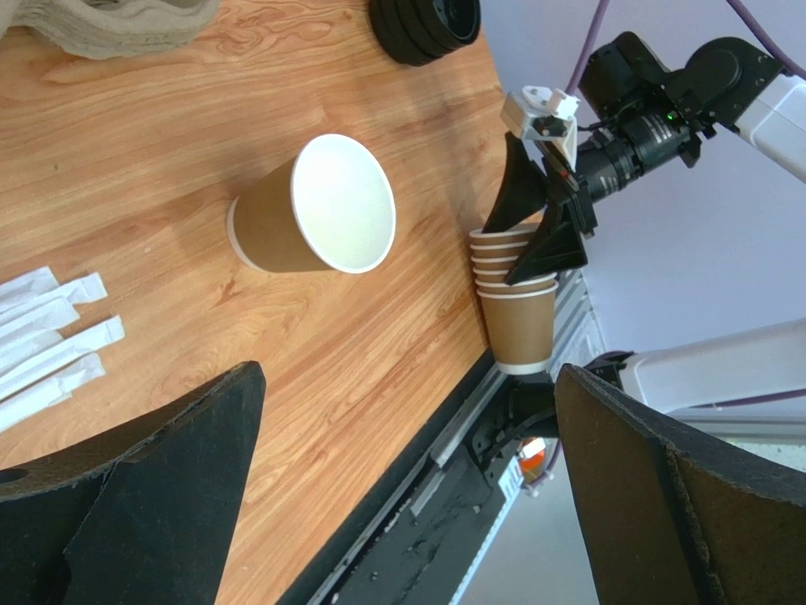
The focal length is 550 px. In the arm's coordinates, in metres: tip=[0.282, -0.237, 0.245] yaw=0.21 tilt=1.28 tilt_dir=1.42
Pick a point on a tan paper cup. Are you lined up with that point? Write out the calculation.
Tan paper cup: at (290, 223)
Spot straight below the gripper: (88, 405)
Error right in the image ~ 0.064 m
Error up in the image ~ 0.105 m
Image right, in the arm's axes = (cos(yaw), sin(yaw)) = (cos(0.21), sin(0.21)) = (0.978, 0.208)
Image up, in the arm's axes = (-sin(yaw), cos(yaw)) = (-0.208, 0.978)
Move = error right * image right + error up * image up = 0.064 * (0.978, 0.208) + 0.105 * (-0.208, 0.978) = (0.041, 0.116) m
Target = tip + move = (0.282, -0.237) + (0.041, 0.116) = (0.323, -0.121) m
Distance to move = sqrt(0.041**2 + 0.116**2) = 0.123 m
Lined up (within 0.02 m)? 0.123 >= 0.02, so no
